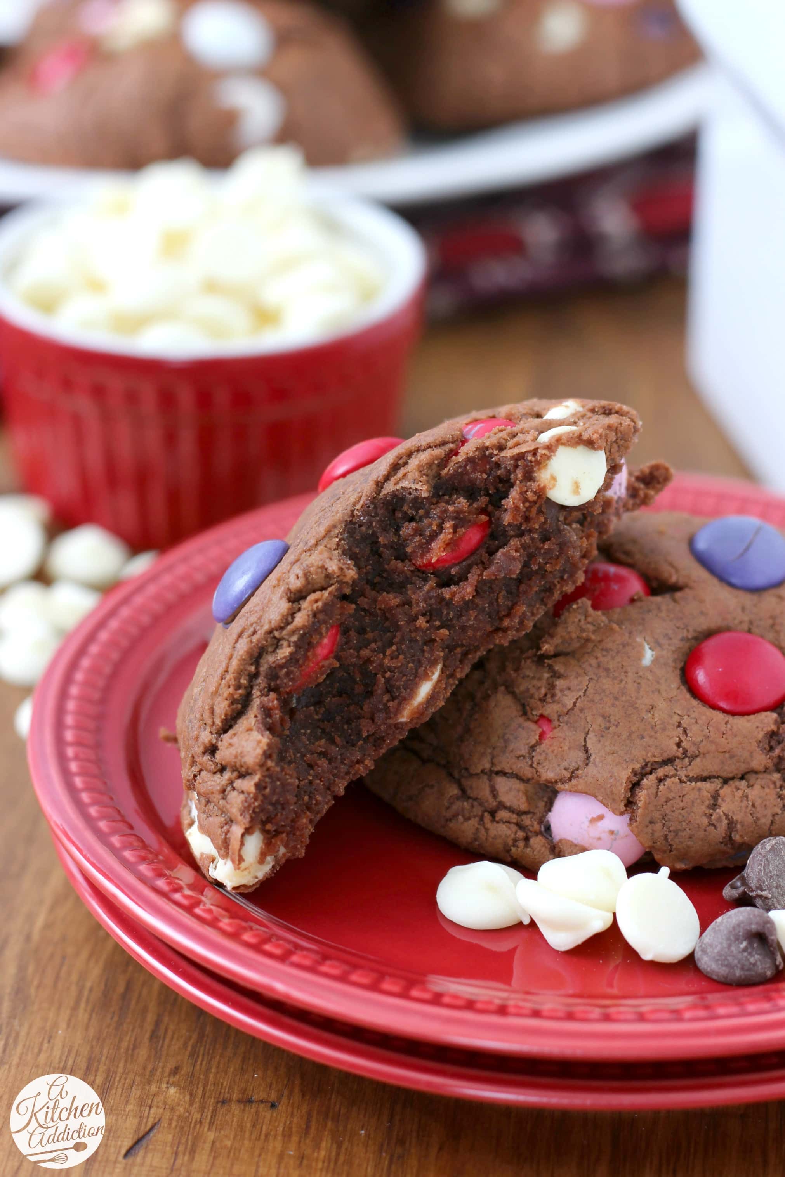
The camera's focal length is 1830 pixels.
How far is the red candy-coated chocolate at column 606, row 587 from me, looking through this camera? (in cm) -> roughly 26.2 cm
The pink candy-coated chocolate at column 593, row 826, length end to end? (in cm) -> roughly 1.4 cm
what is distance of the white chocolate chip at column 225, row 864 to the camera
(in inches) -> roughly 9.3 in
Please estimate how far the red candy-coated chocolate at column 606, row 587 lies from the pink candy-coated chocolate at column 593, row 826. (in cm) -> roughly 3.6 cm
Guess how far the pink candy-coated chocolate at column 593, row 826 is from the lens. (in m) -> roughly 0.247 m
